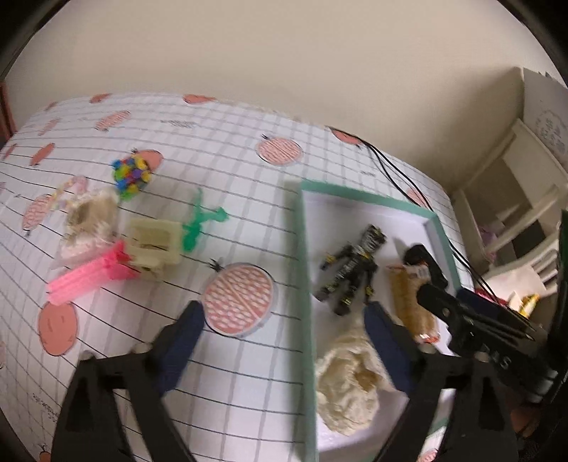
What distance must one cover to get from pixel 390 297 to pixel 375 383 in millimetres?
105

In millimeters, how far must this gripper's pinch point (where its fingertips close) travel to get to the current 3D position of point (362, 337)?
77

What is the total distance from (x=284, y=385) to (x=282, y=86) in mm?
472

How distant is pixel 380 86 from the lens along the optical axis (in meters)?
0.310

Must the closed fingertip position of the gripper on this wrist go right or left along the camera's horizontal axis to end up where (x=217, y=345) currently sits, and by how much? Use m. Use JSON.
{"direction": "left", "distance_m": 0.054}

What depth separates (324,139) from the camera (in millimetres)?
340

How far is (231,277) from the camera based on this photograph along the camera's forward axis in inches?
7.57

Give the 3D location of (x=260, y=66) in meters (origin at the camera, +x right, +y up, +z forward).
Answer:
(-0.044, 0.343, 0.317)

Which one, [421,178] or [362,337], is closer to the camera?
[362,337]

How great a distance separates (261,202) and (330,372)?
0.185 meters

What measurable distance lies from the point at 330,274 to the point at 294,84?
0.368m

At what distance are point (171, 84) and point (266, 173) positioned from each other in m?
0.359

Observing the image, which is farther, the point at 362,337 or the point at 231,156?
the point at 231,156

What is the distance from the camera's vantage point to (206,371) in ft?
0.484

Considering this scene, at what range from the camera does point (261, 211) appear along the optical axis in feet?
0.771

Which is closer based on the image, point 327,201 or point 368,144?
point 327,201

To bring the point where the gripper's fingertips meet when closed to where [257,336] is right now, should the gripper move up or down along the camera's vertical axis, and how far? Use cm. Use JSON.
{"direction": "down", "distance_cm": 4.3}

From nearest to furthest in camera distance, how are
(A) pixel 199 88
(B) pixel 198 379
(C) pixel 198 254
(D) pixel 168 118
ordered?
(B) pixel 198 379 → (C) pixel 198 254 → (D) pixel 168 118 → (A) pixel 199 88

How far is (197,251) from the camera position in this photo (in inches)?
7.70

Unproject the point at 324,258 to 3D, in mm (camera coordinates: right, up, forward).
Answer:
(43, -14, 222)

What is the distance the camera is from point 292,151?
0.301 metres

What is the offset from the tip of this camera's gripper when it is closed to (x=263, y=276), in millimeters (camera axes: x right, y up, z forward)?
(-17, 5, 70)

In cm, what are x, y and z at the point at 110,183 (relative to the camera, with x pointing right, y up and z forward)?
(-21.6, 7.6, 20.3)

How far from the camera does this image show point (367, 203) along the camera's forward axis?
0.864 feet

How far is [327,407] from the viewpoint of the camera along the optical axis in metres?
0.131

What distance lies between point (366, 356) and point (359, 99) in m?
0.434

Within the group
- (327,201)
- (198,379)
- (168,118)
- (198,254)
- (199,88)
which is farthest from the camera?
(199,88)
